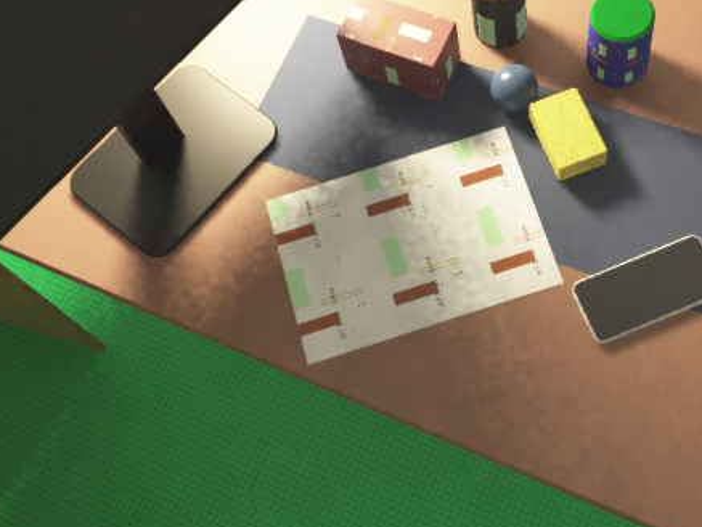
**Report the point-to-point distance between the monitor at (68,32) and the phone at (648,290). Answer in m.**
0.66

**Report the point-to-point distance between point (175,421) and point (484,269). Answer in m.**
1.02

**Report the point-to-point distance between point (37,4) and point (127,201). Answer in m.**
0.35

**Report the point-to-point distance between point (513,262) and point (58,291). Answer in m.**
1.25

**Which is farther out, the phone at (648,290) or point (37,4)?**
phone at (648,290)

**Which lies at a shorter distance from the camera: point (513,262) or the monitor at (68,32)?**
monitor at (68,32)

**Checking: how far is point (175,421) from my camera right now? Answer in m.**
2.07

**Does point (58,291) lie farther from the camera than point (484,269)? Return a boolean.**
true

